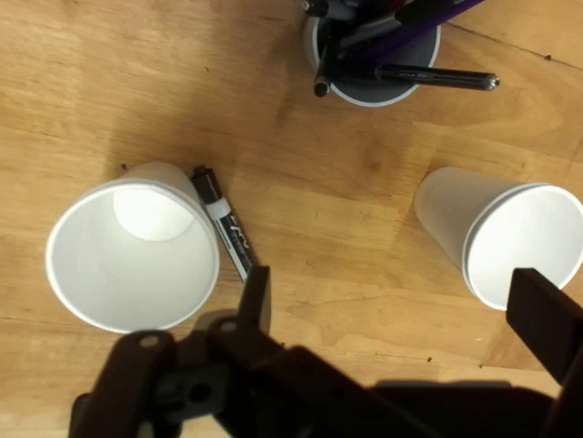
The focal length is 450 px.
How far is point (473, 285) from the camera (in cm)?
29.7
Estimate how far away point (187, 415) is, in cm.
11.3
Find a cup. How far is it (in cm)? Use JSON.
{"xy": [131, 244], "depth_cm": 33.0}
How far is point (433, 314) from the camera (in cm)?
44.7
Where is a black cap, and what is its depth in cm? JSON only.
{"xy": [204, 180], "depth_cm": 33.6}
